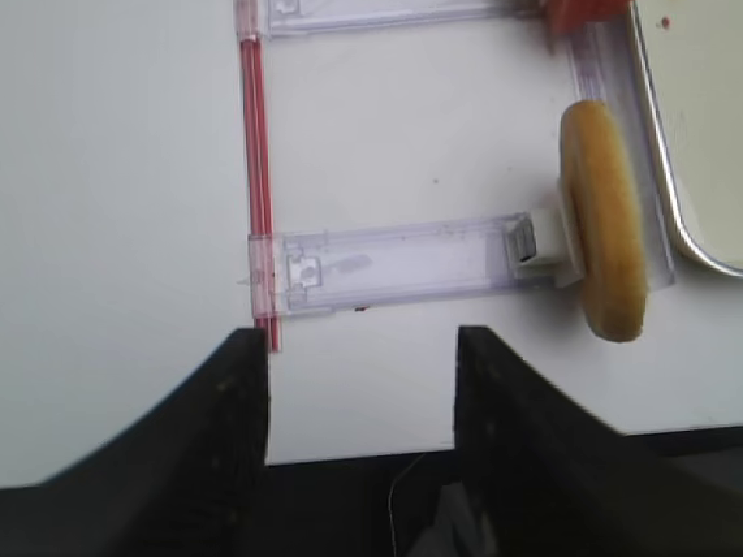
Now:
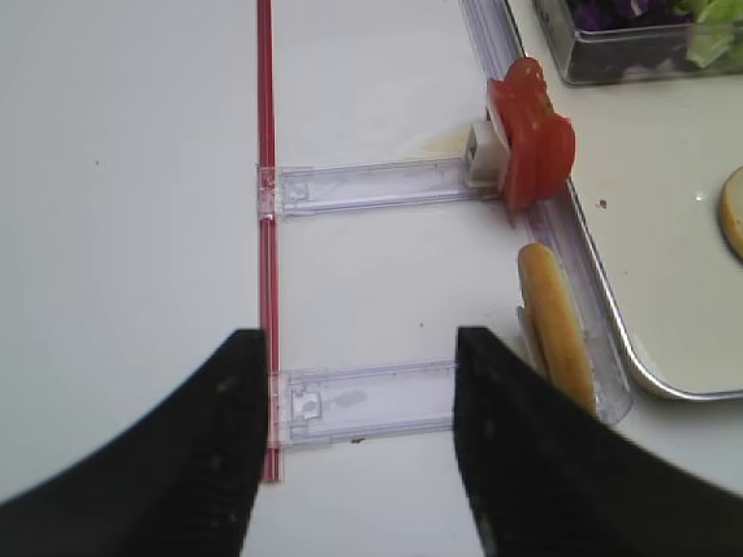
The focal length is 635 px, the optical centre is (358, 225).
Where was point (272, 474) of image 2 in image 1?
[269, 344]
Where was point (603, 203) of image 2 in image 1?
[665, 22]
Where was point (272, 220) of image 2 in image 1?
[256, 42]
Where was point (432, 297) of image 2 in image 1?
[450, 145]
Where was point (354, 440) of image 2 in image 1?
[358, 308]
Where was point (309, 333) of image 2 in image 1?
[305, 188]
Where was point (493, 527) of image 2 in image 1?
on the gripper
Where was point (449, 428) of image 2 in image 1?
[462, 297]
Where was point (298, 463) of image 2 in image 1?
[298, 333]
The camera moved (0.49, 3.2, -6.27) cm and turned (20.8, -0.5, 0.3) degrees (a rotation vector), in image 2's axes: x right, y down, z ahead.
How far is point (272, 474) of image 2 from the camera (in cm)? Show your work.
In image 1: (269, 344)
Lens distortion: small
With the camera's turn undone = (269, 344) rotated by (-20.8, 0.5, -0.3) degrees = (263, 613)
Disparity in y = 613 - 474 = 139 px
Pixels from centre = 613 - 225 = 388 px
Depth = (focal length * move down - pixels from centre * move ahead) / disparity = (635 * 3.2 - 388 * (-6.27)) / 139 = (2032 - (-2432.76)) / 139 = 4464.76 / 139 = 32.1 cm
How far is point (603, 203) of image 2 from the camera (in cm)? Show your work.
In image 1: (665, 22)
Lens distortion: small
With the camera's turn undone = (665, 22) rotated by (-20.8, 0.5, -0.3) degrees = (657, 257)
Disparity in x = 657 - 603 = 54 px
Pixels from centre = 657 - 358 = 299 px
Depth = (focal length * move right - pixels from centre * move ahead) / disparity = (635 * 0.49 - 299 * (-6.27)) / 54 = (311.15 - (-1874.73)) / 54 = 2185.88 / 54 = 40.5 cm
